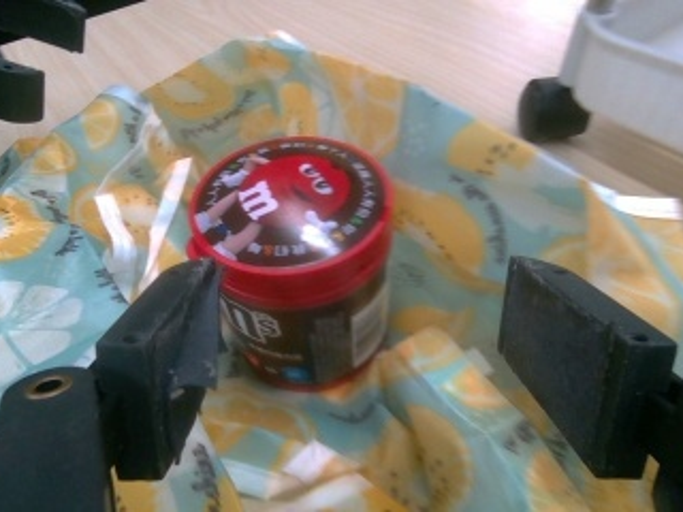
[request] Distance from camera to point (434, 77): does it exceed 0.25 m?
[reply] yep
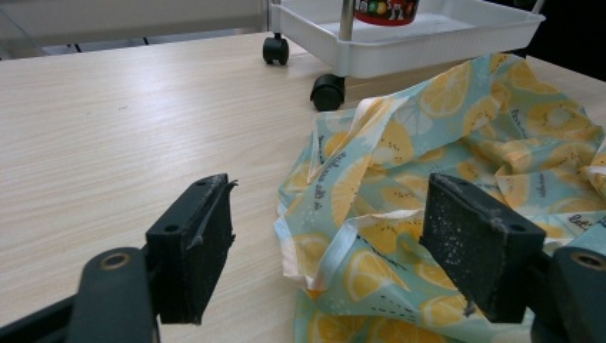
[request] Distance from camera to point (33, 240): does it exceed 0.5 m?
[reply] nope
